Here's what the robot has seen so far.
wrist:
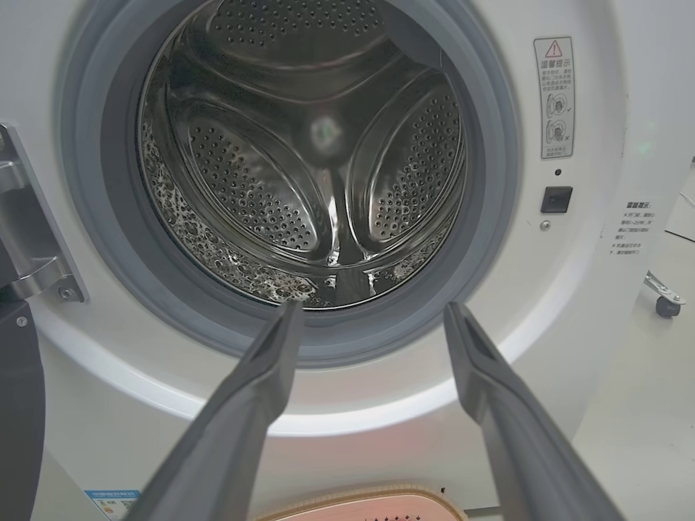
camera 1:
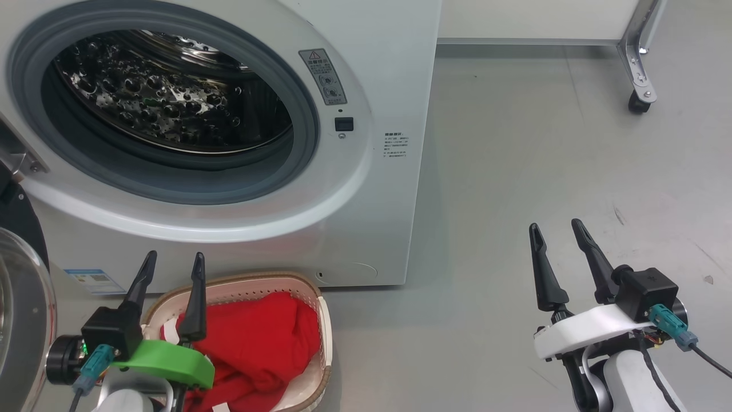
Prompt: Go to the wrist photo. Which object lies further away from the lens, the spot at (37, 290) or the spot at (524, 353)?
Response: the spot at (524, 353)

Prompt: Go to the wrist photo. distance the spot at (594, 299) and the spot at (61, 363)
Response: 47.3 cm

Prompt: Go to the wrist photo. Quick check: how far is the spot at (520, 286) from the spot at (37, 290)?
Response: 38.4 cm

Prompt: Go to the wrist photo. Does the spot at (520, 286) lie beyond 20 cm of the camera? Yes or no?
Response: yes

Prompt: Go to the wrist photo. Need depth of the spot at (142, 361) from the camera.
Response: 34.7 cm

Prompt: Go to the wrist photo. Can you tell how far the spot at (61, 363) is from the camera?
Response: 31.7 cm

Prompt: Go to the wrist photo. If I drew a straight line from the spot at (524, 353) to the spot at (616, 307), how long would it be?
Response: 9.2 cm

